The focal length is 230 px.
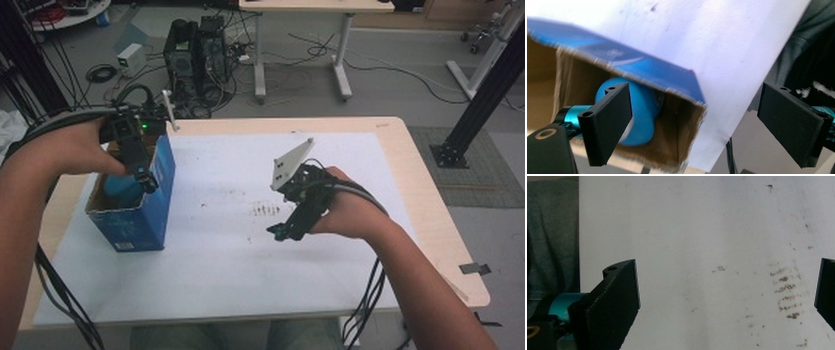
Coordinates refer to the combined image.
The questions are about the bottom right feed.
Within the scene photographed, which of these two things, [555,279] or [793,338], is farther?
[555,279]

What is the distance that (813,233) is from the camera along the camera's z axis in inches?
11.51

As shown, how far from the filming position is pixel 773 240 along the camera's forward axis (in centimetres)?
28.8

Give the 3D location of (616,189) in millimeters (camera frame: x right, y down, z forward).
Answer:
(-84, -97, 303)

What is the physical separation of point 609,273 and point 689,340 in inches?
7.44

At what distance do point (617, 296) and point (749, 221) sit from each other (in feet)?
0.82

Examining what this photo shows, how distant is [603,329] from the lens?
0.243 feet

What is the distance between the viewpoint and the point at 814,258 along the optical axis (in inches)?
11.11

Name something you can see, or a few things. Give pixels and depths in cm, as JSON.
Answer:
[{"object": "smudges", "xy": [787, 293], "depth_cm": 26.9}]

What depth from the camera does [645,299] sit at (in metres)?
0.27

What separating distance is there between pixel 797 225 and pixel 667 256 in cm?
18.2

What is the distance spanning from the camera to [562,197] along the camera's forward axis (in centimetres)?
40.7

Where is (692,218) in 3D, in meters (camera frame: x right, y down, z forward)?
(0.016, -0.058, 0.294)

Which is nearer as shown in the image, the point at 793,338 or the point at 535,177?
the point at 793,338

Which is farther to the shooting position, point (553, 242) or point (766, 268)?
point (553, 242)

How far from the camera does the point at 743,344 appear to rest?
0.25 metres

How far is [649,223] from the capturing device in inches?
11.45

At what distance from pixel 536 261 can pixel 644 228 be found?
8.29 inches
